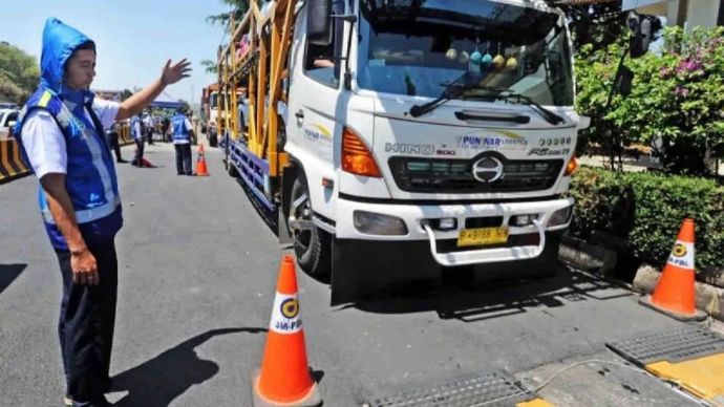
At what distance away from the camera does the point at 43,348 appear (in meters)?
3.33

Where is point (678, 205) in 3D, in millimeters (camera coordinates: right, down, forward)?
(2756, 14, 4398)

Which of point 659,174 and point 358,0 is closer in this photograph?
point 358,0

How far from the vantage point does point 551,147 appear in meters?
4.06

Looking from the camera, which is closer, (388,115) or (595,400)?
(595,400)

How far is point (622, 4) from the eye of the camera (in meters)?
13.6

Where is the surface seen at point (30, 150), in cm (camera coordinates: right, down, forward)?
(-149, -24, 228)

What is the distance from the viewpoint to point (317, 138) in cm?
412

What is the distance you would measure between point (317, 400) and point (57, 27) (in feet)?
7.47

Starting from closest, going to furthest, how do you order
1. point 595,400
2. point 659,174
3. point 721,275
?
point 595,400 → point 721,275 → point 659,174

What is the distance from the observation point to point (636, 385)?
3.10m

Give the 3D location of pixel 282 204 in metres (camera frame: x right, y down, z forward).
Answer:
(-0.81, 0.01, 5.17)

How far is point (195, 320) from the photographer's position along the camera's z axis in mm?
3859

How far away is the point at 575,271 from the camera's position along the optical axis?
5.27 m

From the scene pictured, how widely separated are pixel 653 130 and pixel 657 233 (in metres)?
1.28

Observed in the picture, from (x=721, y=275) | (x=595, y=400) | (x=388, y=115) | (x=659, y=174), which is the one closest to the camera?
(x=595, y=400)

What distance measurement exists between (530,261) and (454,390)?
5.96ft

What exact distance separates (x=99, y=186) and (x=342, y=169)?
1.66 m

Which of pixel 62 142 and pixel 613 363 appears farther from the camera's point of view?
pixel 613 363

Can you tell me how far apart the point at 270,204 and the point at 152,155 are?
1427 cm

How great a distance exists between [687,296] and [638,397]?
63.0 inches

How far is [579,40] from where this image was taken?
256 inches

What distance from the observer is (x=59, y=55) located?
2.30 metres
